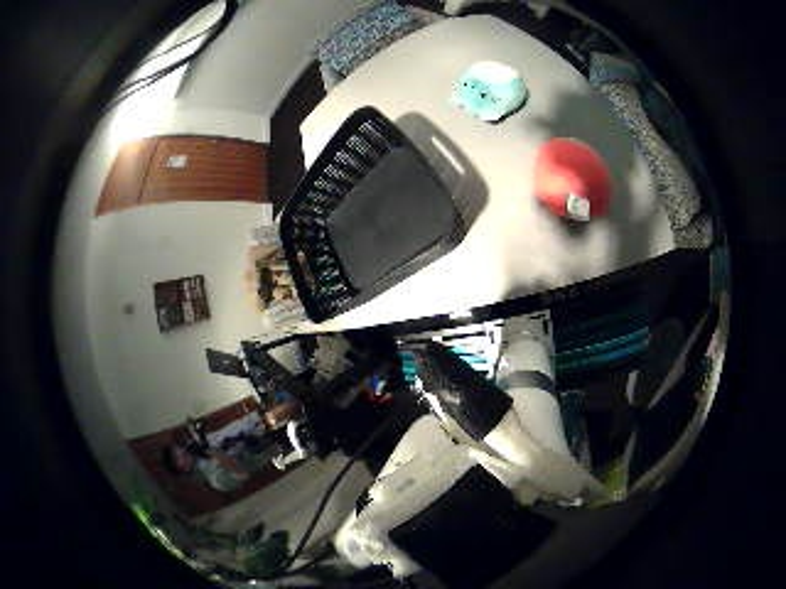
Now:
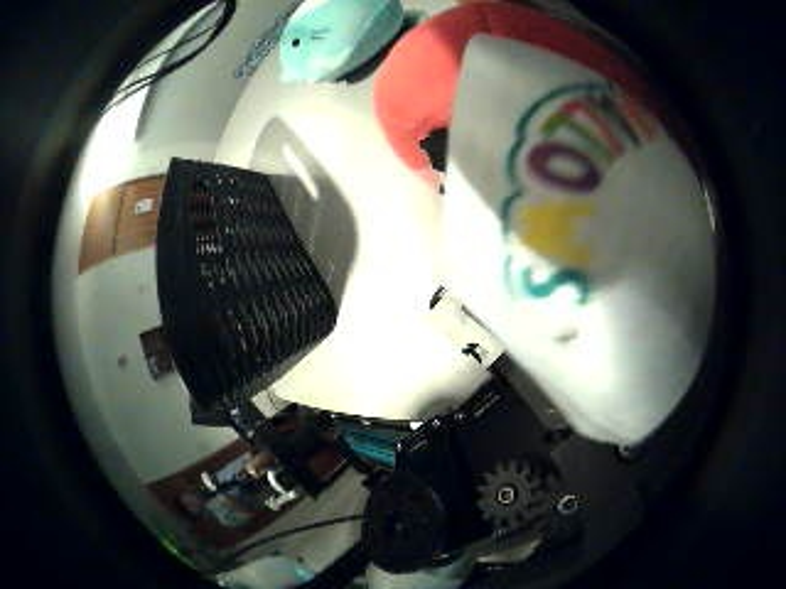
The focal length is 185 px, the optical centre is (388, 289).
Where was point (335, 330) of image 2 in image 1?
[461, 245]
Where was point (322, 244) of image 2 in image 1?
[462, 195]
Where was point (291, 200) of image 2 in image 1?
[439, 167]
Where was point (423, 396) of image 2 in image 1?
[510, 280]
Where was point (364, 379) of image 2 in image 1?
[473, 276]
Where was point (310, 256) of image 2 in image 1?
[451, 199]
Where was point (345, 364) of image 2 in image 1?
[459, 268]
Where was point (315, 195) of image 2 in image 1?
[461, 171]
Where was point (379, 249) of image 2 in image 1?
[500, 204]
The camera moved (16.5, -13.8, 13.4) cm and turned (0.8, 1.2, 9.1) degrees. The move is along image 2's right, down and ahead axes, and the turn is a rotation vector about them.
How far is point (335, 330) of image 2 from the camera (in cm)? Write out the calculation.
In image 1: (461, 245)
Lens distortion: small
Corrected for the turn = (461, 245) rotated by (-0.8, -1.2, -9.1) degrees = (449, 237)
Shift in x = 449 - 335 = 114 px
Pixels from centre = 449 - 388 = 61 px
Depth = (focal length * move right - pixels from centre * move ahead) / shift = (185 * 16.5 - 61 * 13.4) / 114 = (3052.5 - 817.4) / 114 = 2235.1 / 114 = 19.6 cm
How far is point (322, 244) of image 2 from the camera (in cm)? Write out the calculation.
In image 1: (462, 195)
Lens distortion: too large to triangulate
Depth by eye ≈ 17.0 cm
